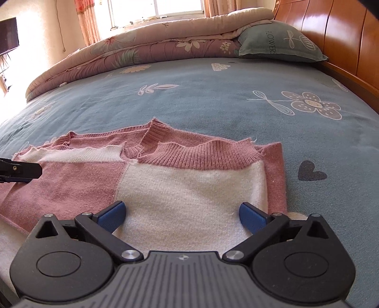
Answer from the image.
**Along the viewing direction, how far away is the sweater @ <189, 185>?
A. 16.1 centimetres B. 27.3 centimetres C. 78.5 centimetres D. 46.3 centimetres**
A

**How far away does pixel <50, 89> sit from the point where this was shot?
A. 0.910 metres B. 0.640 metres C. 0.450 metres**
A

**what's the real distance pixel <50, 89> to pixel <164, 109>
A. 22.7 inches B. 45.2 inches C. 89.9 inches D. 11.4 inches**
B

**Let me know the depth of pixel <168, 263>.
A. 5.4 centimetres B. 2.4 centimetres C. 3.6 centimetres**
A

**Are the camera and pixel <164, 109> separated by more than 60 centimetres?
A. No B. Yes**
A

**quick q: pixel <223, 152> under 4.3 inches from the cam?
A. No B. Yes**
A

